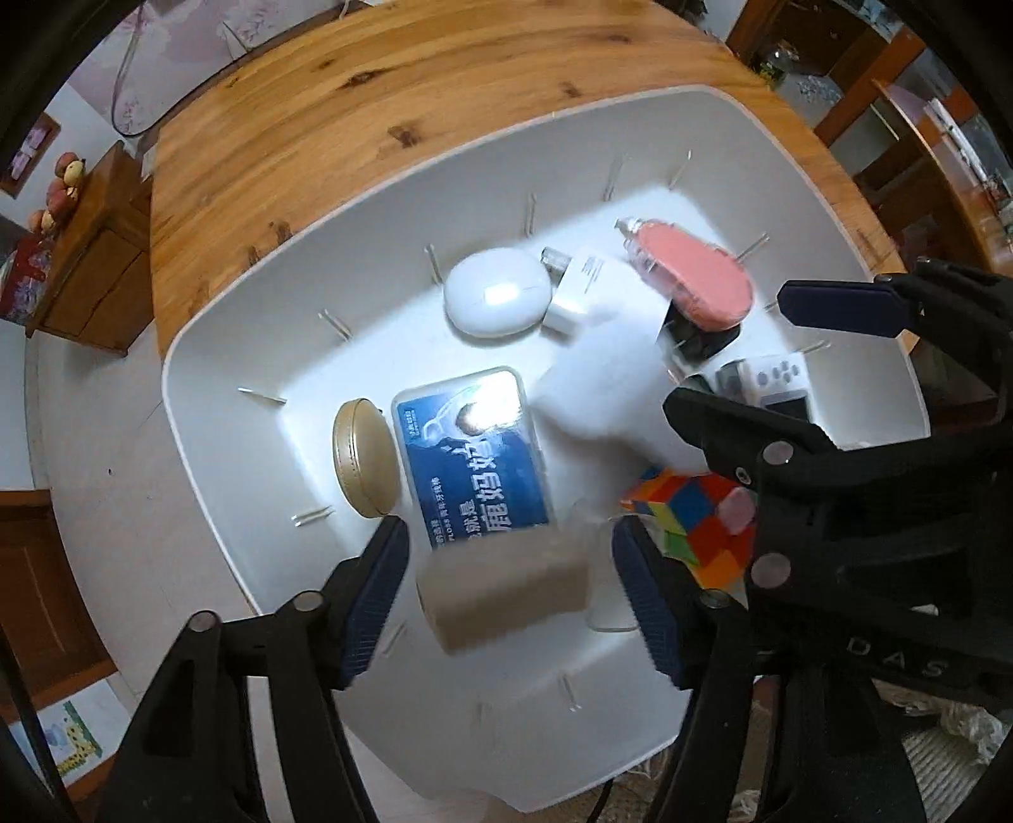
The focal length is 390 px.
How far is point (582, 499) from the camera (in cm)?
19.2
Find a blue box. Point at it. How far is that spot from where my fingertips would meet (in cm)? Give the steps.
Where the fingertips would meet: pixel (507, 525), depth ≈ 13.1 cm
Blue box: pixel (472, 456), depth ≈ 16.0 cm
Forward = object depth - fingertip depth = 16.0 - 13.1 = 2.9 cm
Right of the fingertips ≈ -1.5 cm
Down from the fingertips ≈ -2.1 cm
Straight-line distance = √(forward² + right² + down²) = √(2.9² + (-1.5)² + (-2.1)²) = 3.9 cm
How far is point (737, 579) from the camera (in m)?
0.14
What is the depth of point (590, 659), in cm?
18.3
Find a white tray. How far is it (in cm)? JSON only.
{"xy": [216, 355], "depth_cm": 13.1}
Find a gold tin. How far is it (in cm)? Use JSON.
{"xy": [364, 456], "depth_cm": 14.6}
